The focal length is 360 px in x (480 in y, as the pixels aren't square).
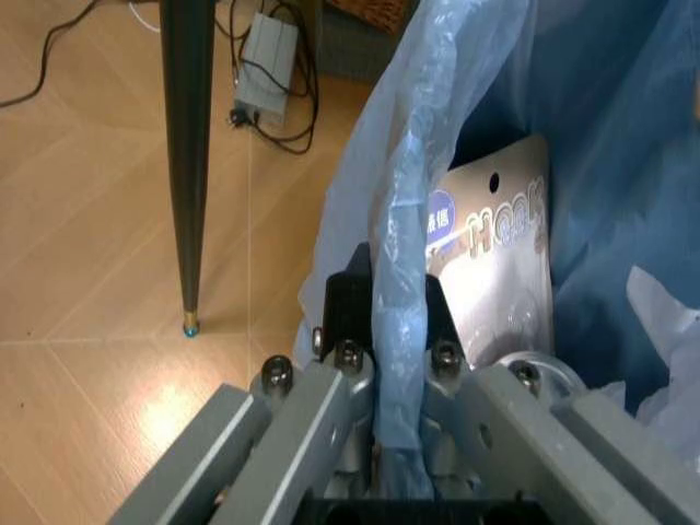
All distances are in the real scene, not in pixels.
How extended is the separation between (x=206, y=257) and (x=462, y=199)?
76.1cm

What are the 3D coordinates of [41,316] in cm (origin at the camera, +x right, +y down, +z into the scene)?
(-62.1, 7.7, 70.4)

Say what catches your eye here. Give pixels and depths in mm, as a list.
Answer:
- black table leg (188,165): 418 mm

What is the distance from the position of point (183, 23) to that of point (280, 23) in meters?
0.824

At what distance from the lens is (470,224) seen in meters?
0.179

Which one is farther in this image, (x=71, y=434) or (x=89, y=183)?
(x=89, y=183)

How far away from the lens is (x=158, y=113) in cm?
90.0

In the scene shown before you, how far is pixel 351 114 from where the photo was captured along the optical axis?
41.90 inches

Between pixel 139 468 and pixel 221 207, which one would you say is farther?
pixel 221 207

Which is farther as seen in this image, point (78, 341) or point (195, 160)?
point (78, 341)

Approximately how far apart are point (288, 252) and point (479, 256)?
2.417ft

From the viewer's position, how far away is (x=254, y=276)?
0.846 m

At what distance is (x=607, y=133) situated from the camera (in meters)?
0.190

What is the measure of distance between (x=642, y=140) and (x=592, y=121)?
0.080 feet

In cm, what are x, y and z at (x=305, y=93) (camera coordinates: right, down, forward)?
(-12.7, -38.2, 104.6)

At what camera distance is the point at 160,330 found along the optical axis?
0.756 metres

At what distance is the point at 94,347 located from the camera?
714mm

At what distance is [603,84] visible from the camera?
17.8cm
